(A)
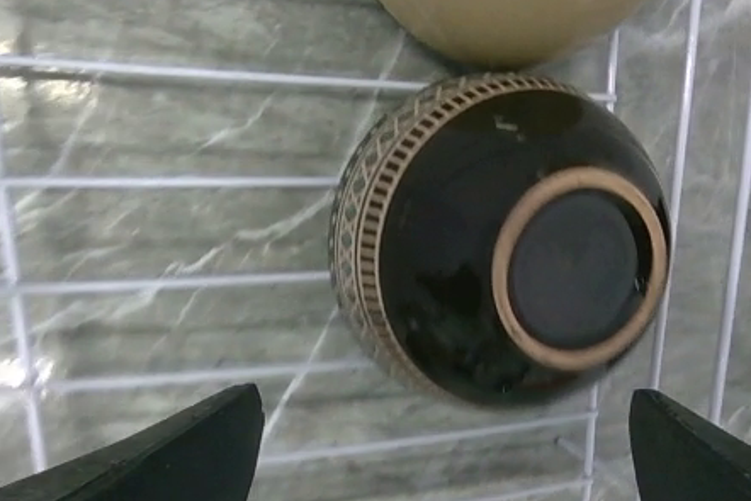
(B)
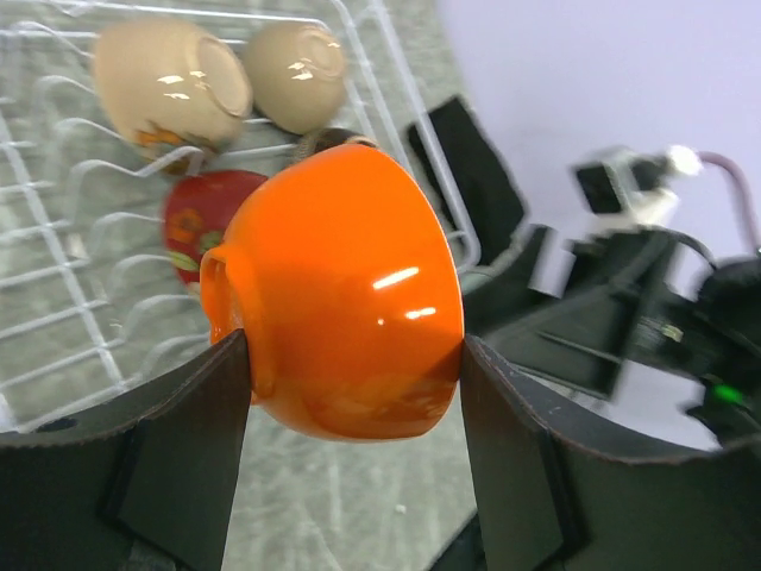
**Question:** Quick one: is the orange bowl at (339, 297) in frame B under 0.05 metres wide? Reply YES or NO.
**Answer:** NO

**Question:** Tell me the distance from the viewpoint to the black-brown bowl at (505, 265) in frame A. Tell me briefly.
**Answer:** Estimated at 0.169 metres.

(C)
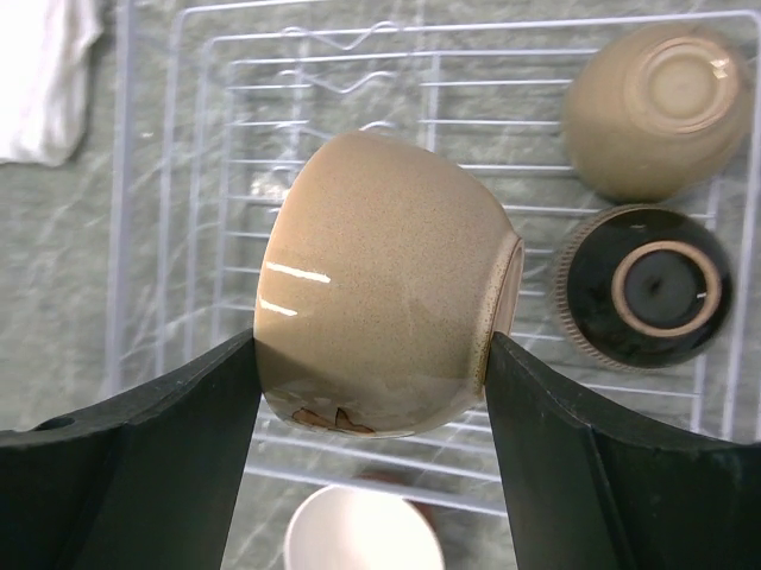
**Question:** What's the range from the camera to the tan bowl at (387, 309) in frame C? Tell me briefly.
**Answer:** Depth: 0.126 metres.

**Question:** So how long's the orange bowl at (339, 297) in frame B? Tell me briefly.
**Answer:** Best guess, 0.095 metres.

